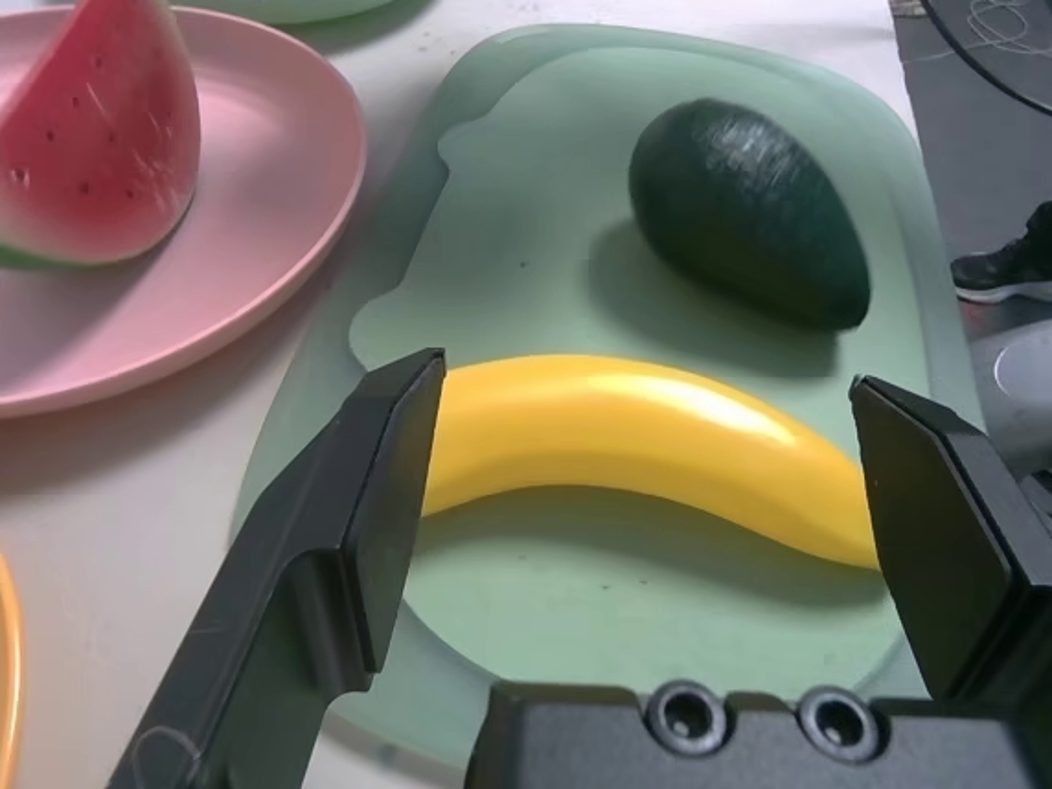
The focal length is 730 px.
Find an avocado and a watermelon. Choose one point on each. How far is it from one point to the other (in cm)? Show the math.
Avocado: at (738, 208), depth: about 20.6 cm
Watermelon: at (100, 125), depth: about 19.4 cm
Offset in the image plane: about 17.5 cm
Depth offset = 20.6 - 19.4 = 1.2 cm
Distance = sqrt(offset in the image plane^2 + depth offset^2) = sqrt(17.5^2 + 1.2^2) = 17.5 cm
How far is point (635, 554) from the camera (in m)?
0.18
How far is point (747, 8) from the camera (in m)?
0.36
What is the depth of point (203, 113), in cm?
27.4
